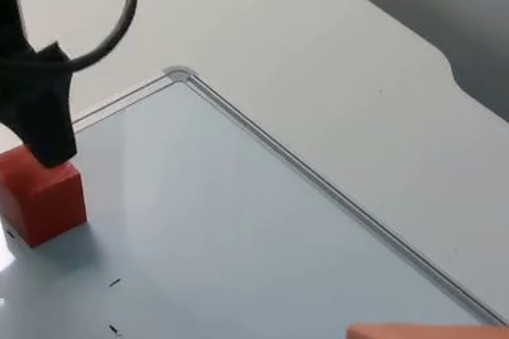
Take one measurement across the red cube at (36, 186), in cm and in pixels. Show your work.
Physical size ≈ 6.8 cm
Edge pixels: (21, 147), (56, 235)
Apparent size = √((56 - 21)² + (235 - 147)²) = 95 px
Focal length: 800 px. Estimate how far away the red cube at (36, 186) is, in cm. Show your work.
Distance from the camera = focal length · physical size / apparent size = 800 · 6.8 / 95 = 57.3 cm
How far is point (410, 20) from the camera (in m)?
0.867
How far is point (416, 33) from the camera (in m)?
0.819
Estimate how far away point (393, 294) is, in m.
0.605
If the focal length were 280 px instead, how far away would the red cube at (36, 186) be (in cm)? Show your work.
Distance from the camera = focal length · physical size / apparent size = 280 · 6.8 / 95 = 20.0 cm
